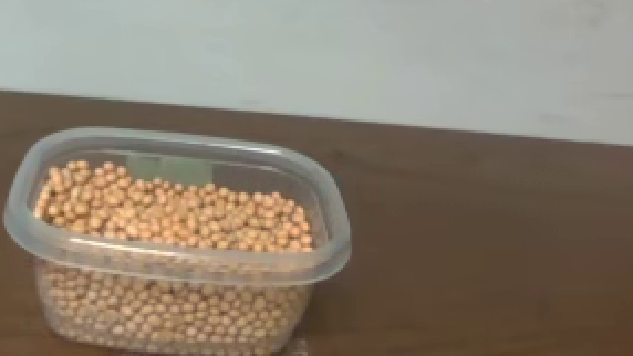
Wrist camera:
Seen from the camera, point (200, 80) lies at a depth of 603 millimeters.
Along the optical axis, point (587, 262) is offset behind point (251, 191) by 110 millimeters.
Seen from the camera, of point (96, 246) and point (18, 250) the further one is point (18, 250).
The depth at point (541, 5) is 638 millimeters.
